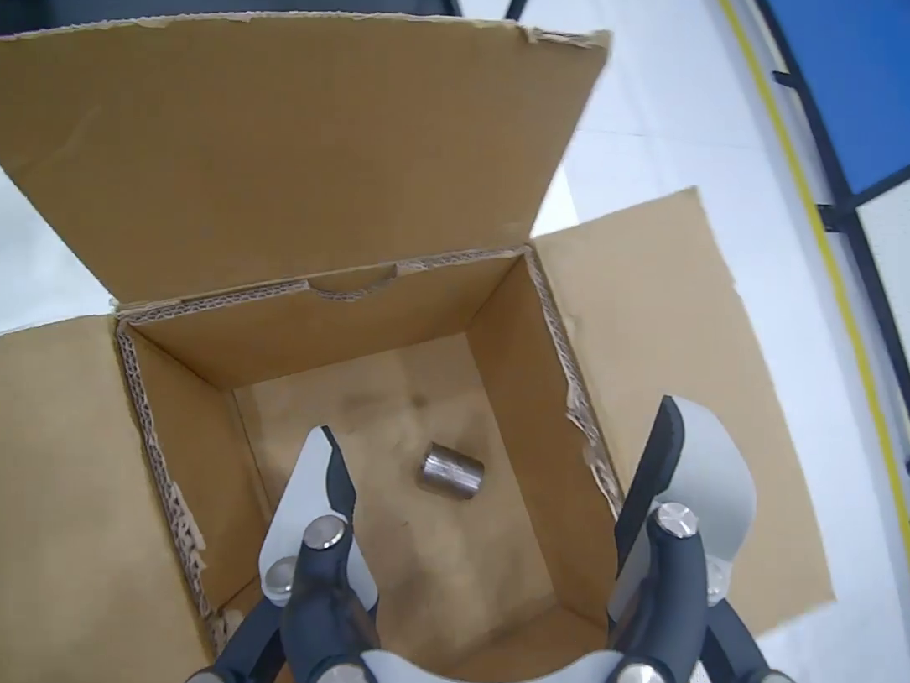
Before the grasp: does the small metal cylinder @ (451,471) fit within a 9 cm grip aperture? Yes.
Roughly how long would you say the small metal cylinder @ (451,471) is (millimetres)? Around 57 mm.
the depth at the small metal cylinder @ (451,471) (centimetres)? Around 35.6 cm.
